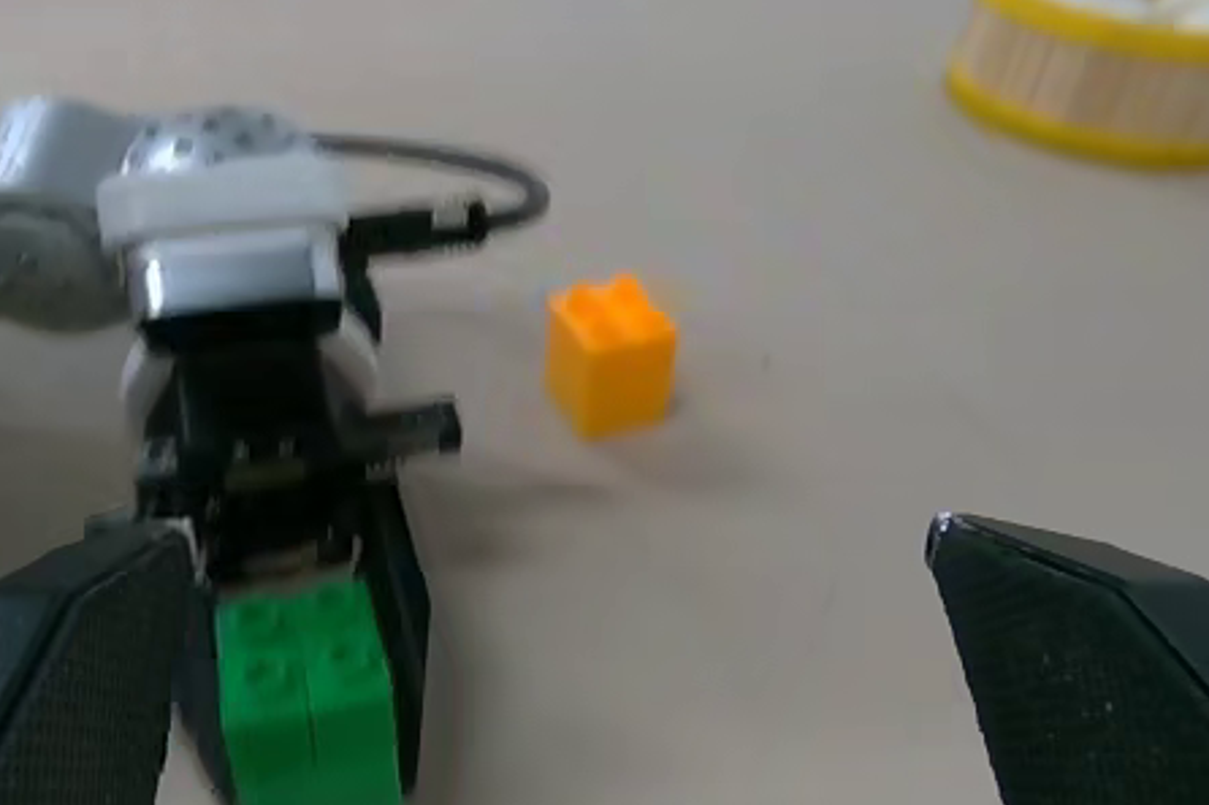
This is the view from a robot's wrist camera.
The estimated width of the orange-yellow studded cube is 4 cm.
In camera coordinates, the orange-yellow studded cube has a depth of 33 cm.
